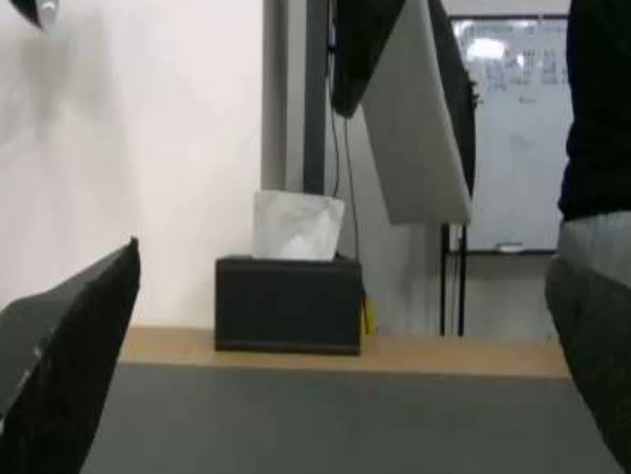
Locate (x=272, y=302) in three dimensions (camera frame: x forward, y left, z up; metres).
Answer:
(0.725, 0.060, -0.068)

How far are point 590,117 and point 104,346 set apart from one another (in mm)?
1345

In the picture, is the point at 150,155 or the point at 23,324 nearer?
the point at 23,324

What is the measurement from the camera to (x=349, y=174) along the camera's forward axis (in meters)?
2.914

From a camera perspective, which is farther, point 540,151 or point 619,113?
point 540,151

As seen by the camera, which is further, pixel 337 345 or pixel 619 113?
pixel 619 113

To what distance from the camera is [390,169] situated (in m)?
2.093

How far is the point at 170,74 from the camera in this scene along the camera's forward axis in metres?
0.872

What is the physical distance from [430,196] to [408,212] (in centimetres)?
15.6

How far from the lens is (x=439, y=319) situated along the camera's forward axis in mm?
2926

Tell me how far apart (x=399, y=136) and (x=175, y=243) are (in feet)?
4.155

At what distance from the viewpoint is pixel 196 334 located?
80.9 centimetres

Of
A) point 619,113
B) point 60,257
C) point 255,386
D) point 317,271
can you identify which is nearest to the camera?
point 255,386

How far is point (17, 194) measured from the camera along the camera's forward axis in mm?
864

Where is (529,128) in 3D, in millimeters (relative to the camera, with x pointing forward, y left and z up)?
(2788, -1108, 419)

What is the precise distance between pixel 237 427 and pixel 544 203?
2.665 m

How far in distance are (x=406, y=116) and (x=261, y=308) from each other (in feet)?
4.324

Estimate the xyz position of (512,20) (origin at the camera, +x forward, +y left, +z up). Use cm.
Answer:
(279.0, -101.2, 83.7)

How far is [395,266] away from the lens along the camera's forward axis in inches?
116.52

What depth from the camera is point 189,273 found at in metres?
0.870

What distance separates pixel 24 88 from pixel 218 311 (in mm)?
462

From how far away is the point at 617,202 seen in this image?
119.4 centimetres

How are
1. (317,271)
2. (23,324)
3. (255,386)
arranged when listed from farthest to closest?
(317,271) → (255,386) → (23,324)
